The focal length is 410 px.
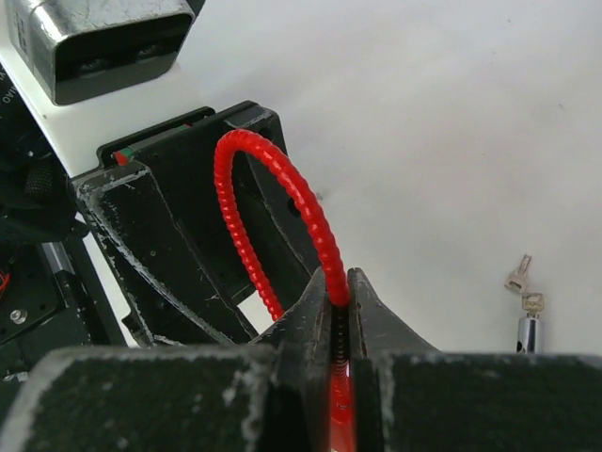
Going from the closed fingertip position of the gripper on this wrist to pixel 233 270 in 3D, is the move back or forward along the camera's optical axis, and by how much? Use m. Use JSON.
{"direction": "forward", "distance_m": 0.038}

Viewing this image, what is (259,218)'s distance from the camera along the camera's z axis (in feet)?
0.571

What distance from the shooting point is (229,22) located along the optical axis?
1.841 feet

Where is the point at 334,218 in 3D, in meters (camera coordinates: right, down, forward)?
(0.035, -0.007, 0.419)

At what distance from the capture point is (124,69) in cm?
14.1

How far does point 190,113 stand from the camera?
0.171 metres

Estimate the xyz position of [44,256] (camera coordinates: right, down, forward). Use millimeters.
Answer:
(-264, 32, 446)

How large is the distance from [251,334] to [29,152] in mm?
150

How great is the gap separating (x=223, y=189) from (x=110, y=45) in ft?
0.172

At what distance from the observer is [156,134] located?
0.161 meters

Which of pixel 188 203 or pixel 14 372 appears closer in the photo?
pixel 188 203

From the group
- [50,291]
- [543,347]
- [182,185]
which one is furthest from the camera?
[50,291]

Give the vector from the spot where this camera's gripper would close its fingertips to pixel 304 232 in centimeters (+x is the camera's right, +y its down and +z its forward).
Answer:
(-1.3, -1.5, 2.8)

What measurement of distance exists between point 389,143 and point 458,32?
0.191m

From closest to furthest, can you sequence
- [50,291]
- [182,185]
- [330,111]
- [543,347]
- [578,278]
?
[182,185] → [543,347] → [578,278] → [50,291] → [330,111]

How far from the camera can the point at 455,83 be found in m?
0.465

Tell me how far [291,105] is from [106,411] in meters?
0.481

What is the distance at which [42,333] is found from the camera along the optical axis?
41.1 cm

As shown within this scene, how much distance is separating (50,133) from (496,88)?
459mm

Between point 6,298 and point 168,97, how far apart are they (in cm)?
37.4

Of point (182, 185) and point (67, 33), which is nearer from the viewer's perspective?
point (67, 33)

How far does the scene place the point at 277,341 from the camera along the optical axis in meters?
0.083

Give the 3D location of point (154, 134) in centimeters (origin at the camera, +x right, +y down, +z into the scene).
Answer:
(-5.5, -3.5, 16.1)

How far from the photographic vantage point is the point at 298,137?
1.532ft

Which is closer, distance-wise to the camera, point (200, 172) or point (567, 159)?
point (200, 172)

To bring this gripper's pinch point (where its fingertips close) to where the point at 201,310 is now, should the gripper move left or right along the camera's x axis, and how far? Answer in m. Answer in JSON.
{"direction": "left", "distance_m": 0.050}

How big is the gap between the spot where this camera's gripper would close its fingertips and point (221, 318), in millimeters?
47
